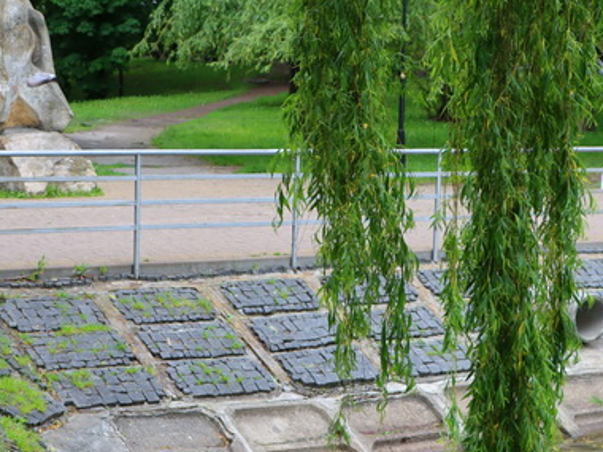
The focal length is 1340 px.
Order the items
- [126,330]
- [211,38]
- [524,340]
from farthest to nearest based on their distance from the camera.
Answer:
[211,38] > [126,330] > [524,340]

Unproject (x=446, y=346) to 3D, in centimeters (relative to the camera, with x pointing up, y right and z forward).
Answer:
(-71, 86, 799)

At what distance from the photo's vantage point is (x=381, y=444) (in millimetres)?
13191

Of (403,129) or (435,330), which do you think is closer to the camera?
(435,330)

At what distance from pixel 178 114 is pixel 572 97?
3555 cm

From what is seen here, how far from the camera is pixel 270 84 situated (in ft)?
170

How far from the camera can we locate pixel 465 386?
13660 mm

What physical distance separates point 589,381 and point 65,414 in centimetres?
635

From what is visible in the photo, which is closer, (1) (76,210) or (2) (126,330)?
(2) (126,330)

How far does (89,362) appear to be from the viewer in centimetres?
1239

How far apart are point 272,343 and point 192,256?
1.99 m

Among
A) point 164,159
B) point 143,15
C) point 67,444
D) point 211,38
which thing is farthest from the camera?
point 143,15

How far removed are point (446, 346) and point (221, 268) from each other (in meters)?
7.10

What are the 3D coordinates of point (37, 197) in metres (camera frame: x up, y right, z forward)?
(0.41, -3.76, 18.96)

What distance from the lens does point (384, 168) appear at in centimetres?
811

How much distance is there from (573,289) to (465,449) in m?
1.15

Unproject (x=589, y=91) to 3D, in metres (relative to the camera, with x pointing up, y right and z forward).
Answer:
(0.72, 1.53, 7.33)

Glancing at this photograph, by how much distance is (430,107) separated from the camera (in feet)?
27.7

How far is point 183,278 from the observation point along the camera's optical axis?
14.5 m

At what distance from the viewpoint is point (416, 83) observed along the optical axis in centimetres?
833

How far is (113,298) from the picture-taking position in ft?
44.5

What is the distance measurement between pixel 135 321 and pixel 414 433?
3.01 m
